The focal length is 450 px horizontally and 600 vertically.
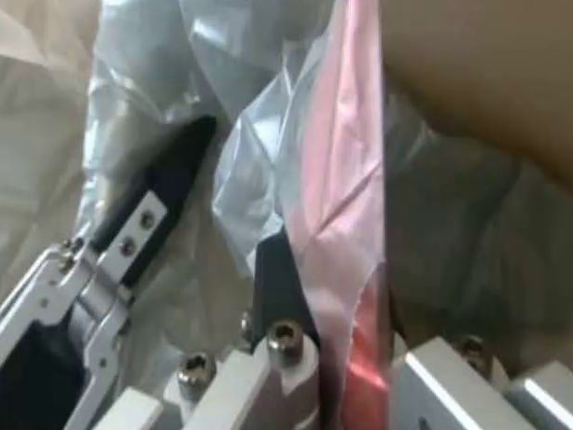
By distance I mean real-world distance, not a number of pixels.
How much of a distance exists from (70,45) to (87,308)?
0.959 ft

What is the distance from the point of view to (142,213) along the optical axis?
16.7cm

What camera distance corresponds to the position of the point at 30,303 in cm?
14.4

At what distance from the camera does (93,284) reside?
0.15 meters

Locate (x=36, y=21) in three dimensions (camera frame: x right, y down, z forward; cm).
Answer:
(-19.8, -11.5, 34.7)

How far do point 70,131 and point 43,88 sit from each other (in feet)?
0.15

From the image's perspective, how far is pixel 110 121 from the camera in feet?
0.54

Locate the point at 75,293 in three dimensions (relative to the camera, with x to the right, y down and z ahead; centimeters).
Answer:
(-7.1, 2.0, 15.1)

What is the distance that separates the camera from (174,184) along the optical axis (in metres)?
0.17

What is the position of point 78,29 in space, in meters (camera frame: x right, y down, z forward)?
(-0.215, -0.144, 0.454)

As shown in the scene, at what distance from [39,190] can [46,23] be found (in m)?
0.11

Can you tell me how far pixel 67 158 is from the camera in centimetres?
41.2

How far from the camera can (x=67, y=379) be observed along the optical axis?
0.490ft

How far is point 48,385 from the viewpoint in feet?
0.48

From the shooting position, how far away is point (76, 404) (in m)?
0.15

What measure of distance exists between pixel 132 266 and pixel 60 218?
0.29m

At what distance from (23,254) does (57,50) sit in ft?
0.45
